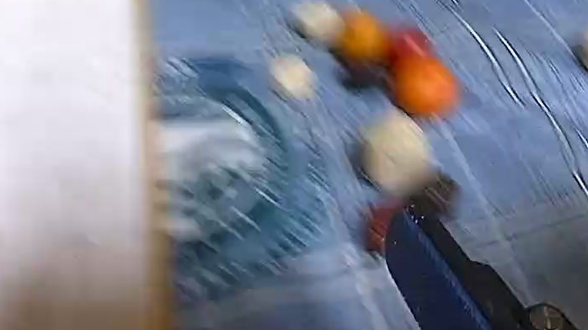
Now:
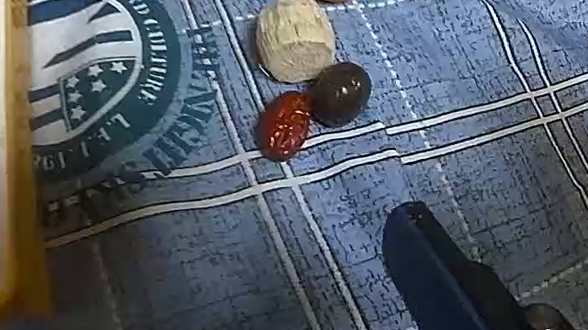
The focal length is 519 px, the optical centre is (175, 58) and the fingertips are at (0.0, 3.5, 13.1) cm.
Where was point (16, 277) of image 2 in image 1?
out of view
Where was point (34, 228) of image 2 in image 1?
[161, 309]
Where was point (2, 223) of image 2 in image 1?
[128, 302]
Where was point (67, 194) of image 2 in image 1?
[193, 280]
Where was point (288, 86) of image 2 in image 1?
[390, 194]
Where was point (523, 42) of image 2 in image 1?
[584, 154]
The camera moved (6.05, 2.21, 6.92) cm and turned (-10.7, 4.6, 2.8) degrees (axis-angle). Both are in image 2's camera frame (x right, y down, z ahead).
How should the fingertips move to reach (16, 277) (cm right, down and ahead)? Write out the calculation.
In image 1: out of view, so can't triangulate
Depth by eye: about 14.2 cm
Right of the camera: about -4.8 cm
Down from the camera: about 6.6 cm
From the fingertips = (right, down, depth) - fingertips = (-4.8, 6.6, 14.2) - (0.0, 3.5, 13.1) = (-4.8, 3.1, 1.1) cm
Between the fingers? no
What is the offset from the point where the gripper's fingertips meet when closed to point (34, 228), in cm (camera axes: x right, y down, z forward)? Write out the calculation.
In image 1: (161, 309)
Lens distortion: too large to triangulate
Depth by eye: about 17.3 cm
Right of the camera: about -5.0 cm
Down from the camera: about 6.1 cm
From the fingertips = (right, down, depth) - fingertips = (-5.0, 6.1, 17.3) - (0.0, 3.5, 13.1) = (-5.0, 2.6, 4.2) cm
Between the fingers? no
